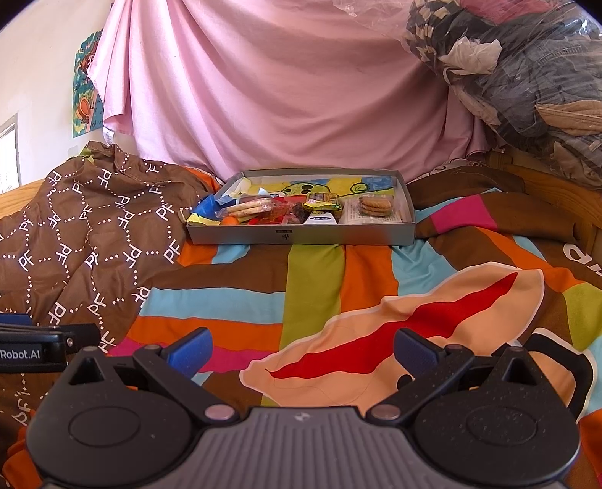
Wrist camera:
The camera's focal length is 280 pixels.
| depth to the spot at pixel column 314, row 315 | 323 mm |
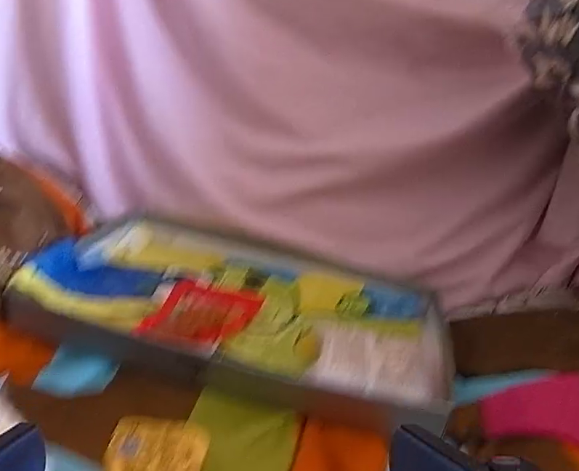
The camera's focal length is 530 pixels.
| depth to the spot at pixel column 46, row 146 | 590 mm |
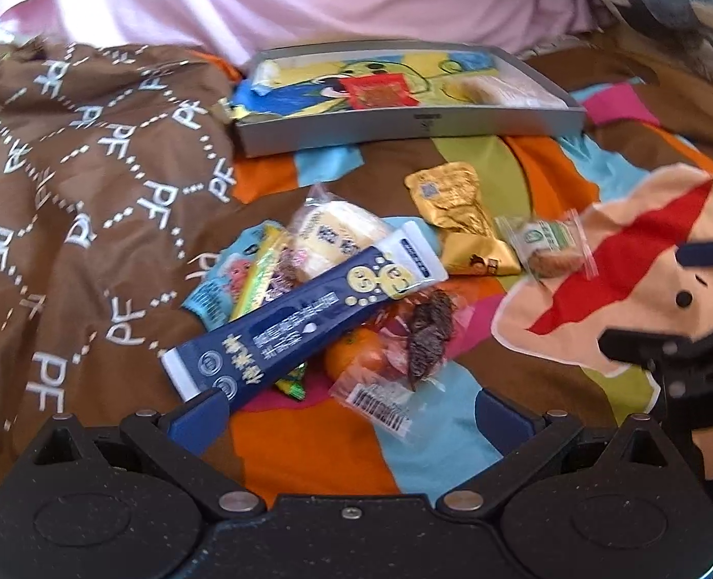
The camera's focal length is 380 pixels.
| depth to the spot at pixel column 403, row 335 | 220 mm |
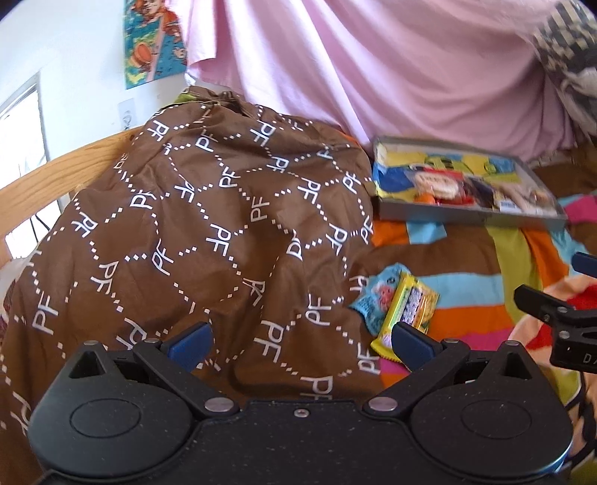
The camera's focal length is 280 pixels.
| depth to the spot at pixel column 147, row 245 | 227 mm |
